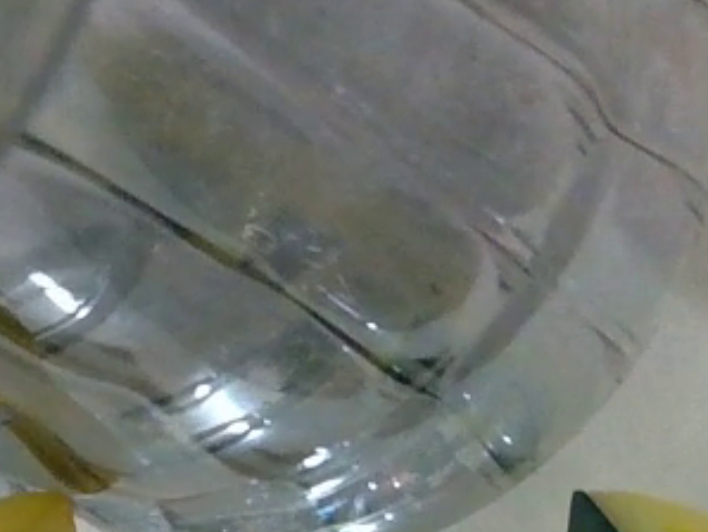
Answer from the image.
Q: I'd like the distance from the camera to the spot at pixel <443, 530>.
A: Roughly 11.6 cm
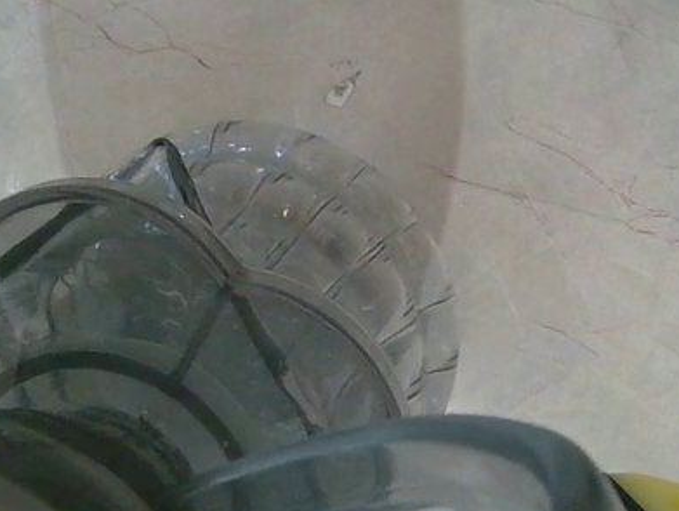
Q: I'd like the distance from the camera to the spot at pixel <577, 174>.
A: Roughly 17.7 cm
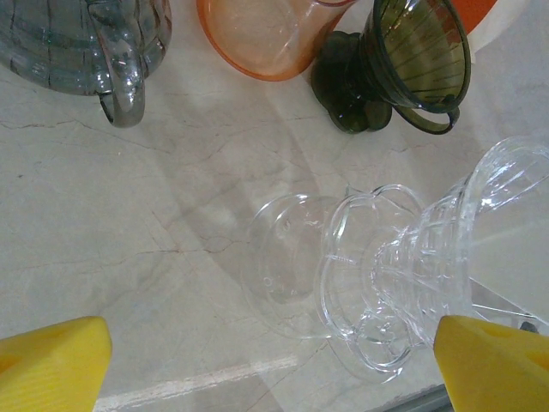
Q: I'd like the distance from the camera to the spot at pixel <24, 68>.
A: Roughly 17.8 cm
